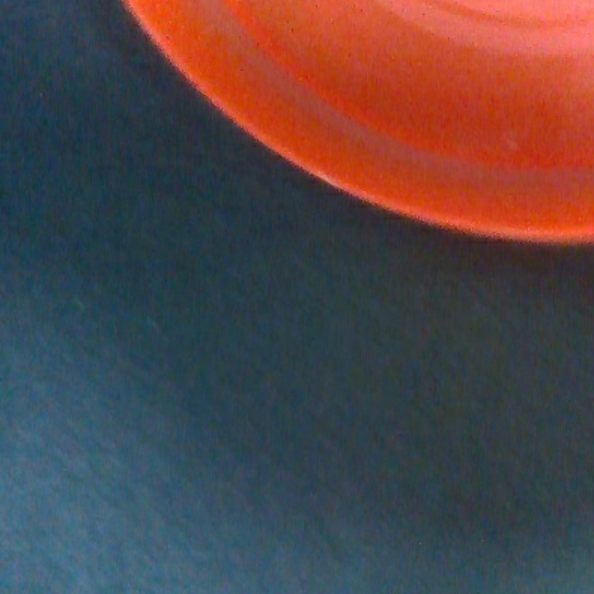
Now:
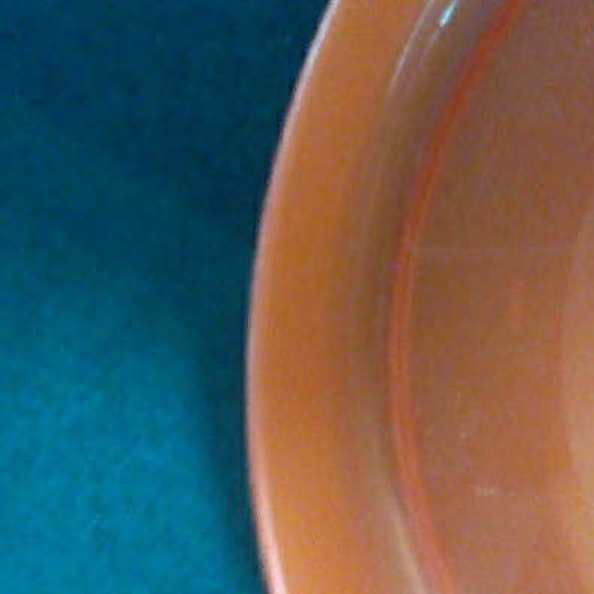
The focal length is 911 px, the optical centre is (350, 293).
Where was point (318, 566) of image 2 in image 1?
out of view
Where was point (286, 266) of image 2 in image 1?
out of view
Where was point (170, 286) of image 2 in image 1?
out of view
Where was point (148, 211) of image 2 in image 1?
out of view
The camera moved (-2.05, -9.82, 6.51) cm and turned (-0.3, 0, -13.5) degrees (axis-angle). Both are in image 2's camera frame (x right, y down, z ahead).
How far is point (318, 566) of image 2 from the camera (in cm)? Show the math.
Match in image 1: out of view, so can't triangulate
Depth ≈ 10.2 cm
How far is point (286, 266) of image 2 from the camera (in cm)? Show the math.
Match in image 1: out of view, so can't triangulate
Depth ≈ 10.1 cm
